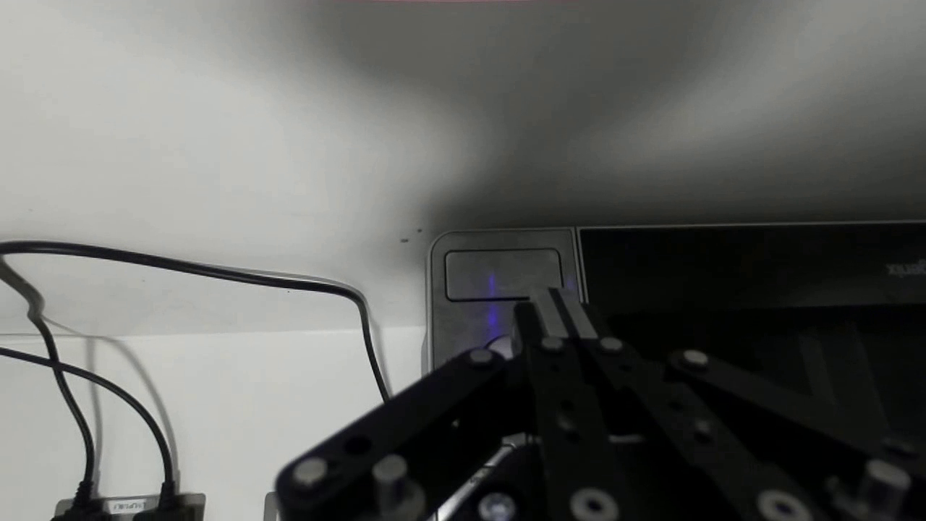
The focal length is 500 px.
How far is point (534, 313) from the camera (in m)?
0.150
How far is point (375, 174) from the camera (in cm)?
23.4
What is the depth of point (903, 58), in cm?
17.4
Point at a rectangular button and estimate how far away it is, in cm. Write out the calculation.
Location: (493, 273)
Edge pixels: (446, 276), (561, 273)
Size in pixels = √((561 − 446)² + (276 − 273)²) = 115 px
Actual size ≈ 6.0 cm
Depth = focal length × actual size ÷ size in pixels = 500 × 6.0 ÷ 115 = 26.1 cm
